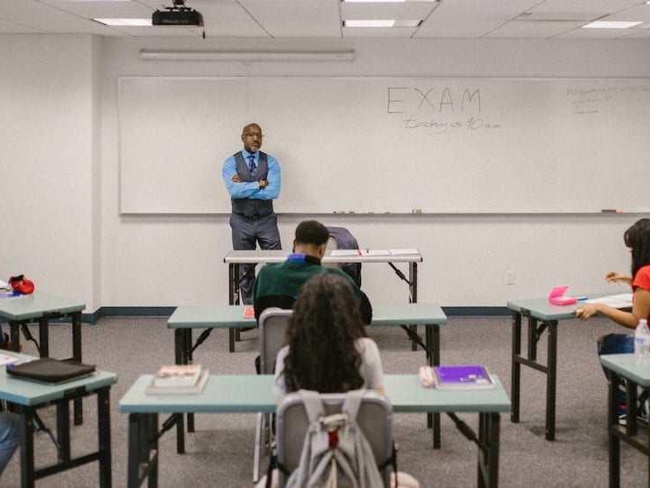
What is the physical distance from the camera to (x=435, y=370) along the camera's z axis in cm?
344

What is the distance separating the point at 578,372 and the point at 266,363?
2792mm

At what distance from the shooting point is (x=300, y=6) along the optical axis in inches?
222

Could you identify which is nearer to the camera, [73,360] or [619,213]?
[73,360]

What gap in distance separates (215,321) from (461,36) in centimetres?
388

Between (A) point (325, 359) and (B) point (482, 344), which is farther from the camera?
(B) point (482, 344)

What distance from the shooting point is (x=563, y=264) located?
25.5ft

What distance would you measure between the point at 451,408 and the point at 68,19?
462 cm

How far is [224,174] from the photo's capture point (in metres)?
7.40

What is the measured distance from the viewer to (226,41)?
7.53 meters

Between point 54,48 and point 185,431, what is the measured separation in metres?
4.04

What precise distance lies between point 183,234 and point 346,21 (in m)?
2.44

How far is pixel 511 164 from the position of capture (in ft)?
25.1

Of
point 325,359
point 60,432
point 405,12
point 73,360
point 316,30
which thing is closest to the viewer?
point 325,359

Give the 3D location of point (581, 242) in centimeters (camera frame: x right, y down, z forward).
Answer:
(227, -1, 774)

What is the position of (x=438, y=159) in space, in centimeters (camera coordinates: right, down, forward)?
(99, -73, 763)

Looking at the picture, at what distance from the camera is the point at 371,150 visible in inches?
301

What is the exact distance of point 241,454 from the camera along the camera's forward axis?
445cm

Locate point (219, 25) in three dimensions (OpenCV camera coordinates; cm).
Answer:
(-79, -163, 669)

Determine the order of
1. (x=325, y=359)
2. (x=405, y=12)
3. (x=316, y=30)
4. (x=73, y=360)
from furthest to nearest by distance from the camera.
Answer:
(x=316, y=30) → (x=405, y=12) → (x=73, y=360) → (x=325, y=359)

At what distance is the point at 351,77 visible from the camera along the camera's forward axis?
24.8 feet

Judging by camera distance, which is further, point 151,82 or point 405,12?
point 151,82

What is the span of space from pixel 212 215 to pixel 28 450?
4.57 meters
